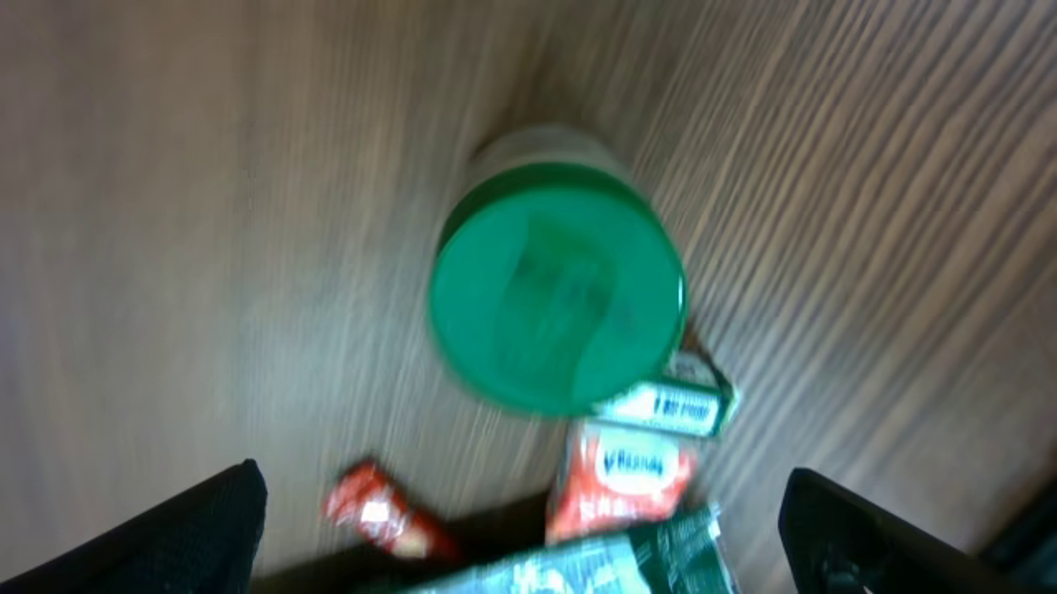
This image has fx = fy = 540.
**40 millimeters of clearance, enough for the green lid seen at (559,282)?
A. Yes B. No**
B. No

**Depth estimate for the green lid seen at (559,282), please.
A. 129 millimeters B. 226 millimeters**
A. 129 millimeters

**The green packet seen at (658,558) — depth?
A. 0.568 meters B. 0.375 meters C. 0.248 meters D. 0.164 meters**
C. 0.248 meters

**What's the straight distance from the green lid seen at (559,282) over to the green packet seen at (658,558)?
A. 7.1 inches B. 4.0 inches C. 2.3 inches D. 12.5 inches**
A. 7.1 inches

